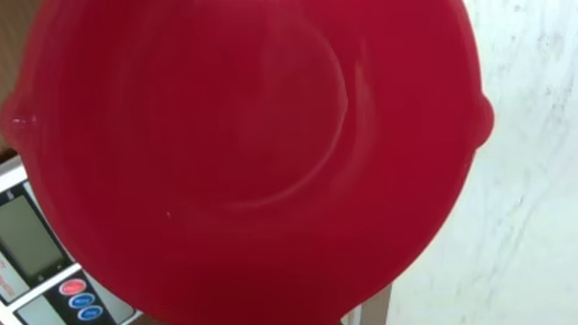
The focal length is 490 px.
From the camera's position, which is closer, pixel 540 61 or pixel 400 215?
pixel 400 215

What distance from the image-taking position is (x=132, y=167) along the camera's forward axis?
8.8cm

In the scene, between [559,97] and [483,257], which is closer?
[559,97]

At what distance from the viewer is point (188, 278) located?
8.3 centimetres

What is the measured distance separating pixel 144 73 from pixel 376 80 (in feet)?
0.139

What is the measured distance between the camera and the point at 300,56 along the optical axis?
94mm

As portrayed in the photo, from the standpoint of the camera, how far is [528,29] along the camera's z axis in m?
0.458

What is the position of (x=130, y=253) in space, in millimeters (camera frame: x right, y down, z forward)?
(-26, 15, 80)

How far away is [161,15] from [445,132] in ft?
0.174

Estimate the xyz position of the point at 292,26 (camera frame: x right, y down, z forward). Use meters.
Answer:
(0.001, -0.026, 0.092)

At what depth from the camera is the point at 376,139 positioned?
9.2 cm

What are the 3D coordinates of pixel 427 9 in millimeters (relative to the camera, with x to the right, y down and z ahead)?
(22, -25, 80)

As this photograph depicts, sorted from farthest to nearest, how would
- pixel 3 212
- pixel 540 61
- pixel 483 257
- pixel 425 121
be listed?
pixel 483 257 → pixel 540 61 → pixel 3 212 → pixel 425 121

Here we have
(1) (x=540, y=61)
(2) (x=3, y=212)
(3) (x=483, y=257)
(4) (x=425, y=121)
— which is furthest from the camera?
(3) (x=483, y=257)

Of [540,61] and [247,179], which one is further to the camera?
[540,61]

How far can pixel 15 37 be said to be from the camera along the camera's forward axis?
0.205 m

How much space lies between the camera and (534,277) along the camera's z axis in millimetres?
649

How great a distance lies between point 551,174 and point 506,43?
0.157 metres

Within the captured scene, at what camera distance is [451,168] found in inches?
3.20

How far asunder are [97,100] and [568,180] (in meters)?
0.551

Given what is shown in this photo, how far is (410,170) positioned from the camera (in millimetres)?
87

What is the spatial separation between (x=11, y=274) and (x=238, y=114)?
0.206 metres

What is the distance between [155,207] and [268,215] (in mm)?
21
